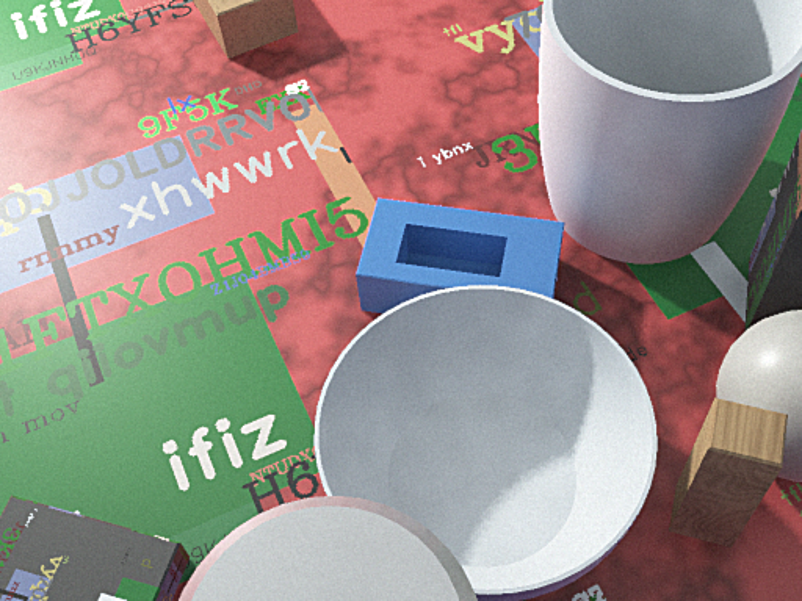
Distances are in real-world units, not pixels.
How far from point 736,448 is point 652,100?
11cm
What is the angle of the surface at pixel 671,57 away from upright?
6°
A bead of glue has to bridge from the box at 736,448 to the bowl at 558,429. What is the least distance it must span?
1cm
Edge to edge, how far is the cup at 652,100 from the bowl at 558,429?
5cm
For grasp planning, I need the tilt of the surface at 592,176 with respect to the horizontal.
86°
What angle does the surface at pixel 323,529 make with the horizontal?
0°
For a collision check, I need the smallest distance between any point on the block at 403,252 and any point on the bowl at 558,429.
1cm
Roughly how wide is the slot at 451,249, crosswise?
2cm
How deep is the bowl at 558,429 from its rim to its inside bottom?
4cm
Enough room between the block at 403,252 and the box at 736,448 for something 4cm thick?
yes
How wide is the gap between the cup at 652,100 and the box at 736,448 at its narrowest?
9cm
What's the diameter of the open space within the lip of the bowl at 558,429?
10cm
